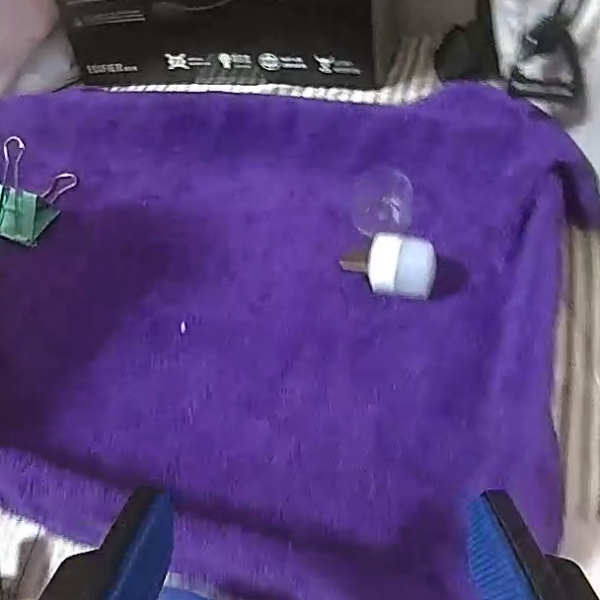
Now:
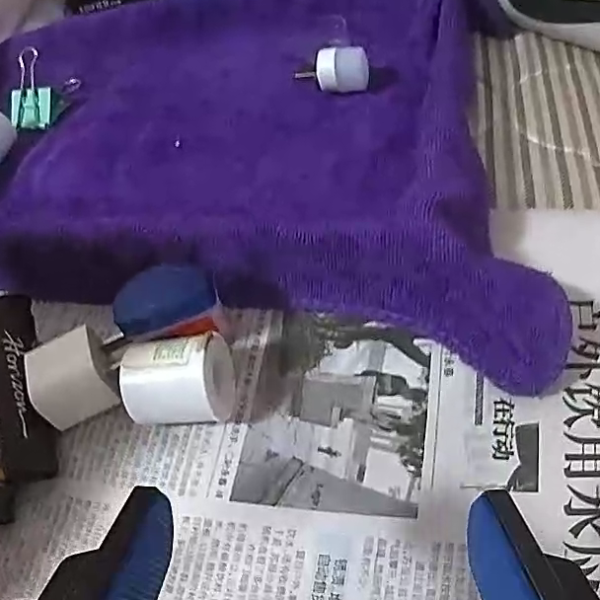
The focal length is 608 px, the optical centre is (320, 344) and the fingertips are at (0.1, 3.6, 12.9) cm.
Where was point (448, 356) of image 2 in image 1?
out of view
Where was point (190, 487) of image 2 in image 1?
out of view
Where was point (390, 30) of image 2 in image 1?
[463, 203]
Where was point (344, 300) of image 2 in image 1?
out of view
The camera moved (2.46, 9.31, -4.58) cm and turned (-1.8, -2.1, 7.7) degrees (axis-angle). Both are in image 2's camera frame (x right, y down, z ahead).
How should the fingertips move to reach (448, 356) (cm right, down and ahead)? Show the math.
Same point in image 1: out of view, so can't triangulate
Depth by eye ≈ 20.0 cm
Right of the camera = (x - centre x) × depth / focal length = (448 - 320) × 20.0 / 608 = 4.2 cm
Down from the camera = (y - centre y) × depth / focal length = (356 - 344) × 20.0 / 608 = 0.4 cm
Offset = (right, down, depth) - fingertips = (4.2, 0.4, 20.0) - (0.1, 3.6, 12.9) = (4.1, -3.2, 7.1) cm
Between the fingers? no
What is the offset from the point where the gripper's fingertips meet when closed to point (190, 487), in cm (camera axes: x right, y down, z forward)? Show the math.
Same point in image 1: out of view, so can't triangulate
Depth by eye ≈ 19.4 cm
Right of the camera ≈ -4.3 cm
Down from the camera ≈ 4.7 cm
Offset = (right, down, depth) - fingertips = (-4.3, 4.7, 19.4) - (0.1, 3.6, 12.9) = (-4.4, 1.1, 6.5) cm
Between the fingers? no
